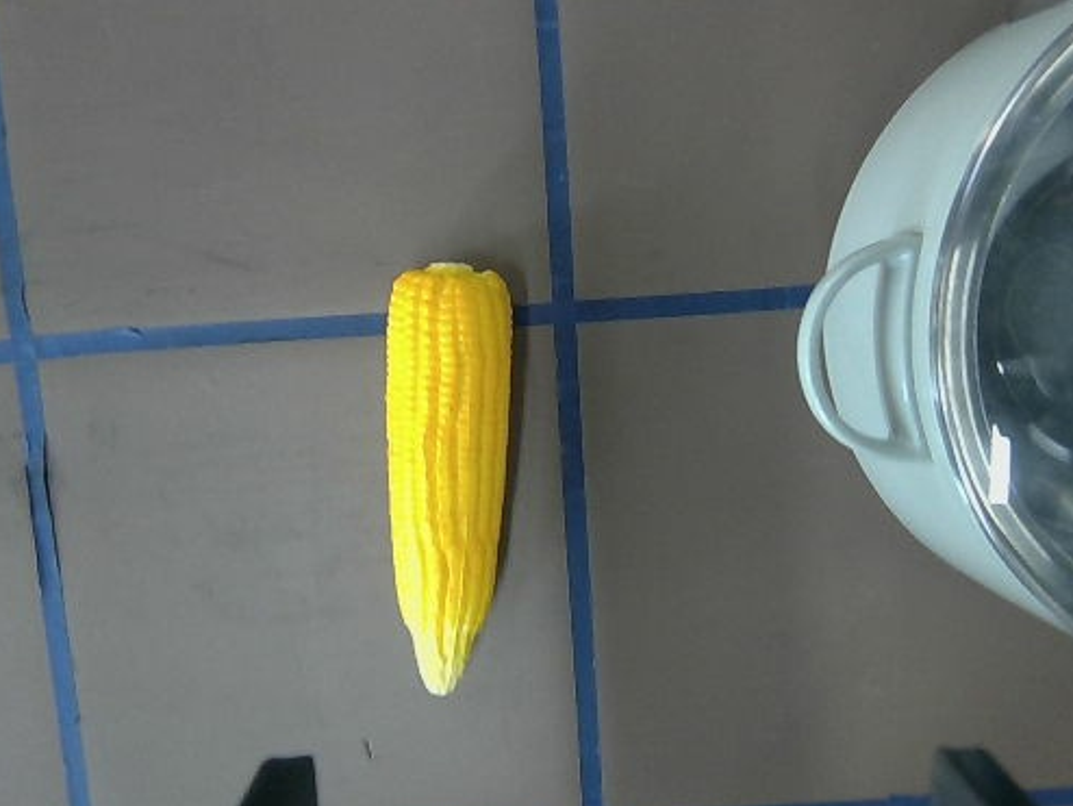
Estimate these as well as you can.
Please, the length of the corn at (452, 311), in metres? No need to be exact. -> About 0.18m.
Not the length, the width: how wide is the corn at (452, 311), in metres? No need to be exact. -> About 0.05m.
